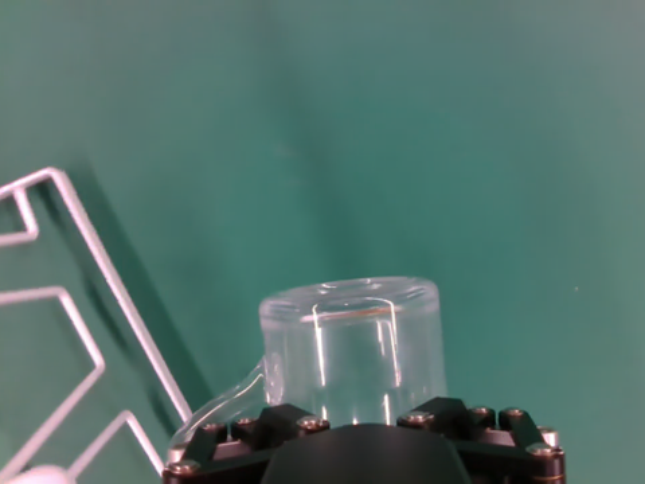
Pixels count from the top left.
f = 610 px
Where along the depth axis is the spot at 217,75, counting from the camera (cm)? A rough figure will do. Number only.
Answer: 34
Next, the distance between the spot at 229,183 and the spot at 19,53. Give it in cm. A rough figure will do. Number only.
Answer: 12
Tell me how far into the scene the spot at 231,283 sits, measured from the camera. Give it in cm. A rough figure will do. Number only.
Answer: 35
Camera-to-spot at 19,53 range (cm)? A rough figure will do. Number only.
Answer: 33
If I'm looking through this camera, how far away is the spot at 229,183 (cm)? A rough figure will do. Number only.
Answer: 34
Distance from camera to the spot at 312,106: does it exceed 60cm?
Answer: no
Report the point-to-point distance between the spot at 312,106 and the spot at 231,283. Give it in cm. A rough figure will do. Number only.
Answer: 11
